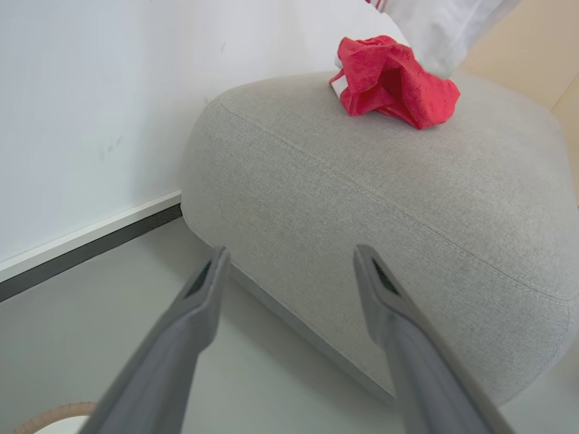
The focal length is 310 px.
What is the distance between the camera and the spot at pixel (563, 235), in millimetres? ~344 millimetres
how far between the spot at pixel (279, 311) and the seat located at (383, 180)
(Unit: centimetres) ~26 centimetres
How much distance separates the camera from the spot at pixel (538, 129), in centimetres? ~61 centimetres
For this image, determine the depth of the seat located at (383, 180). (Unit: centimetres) ~35 centimetres
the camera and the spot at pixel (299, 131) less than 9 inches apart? nope
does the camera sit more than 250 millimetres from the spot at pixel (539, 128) yep
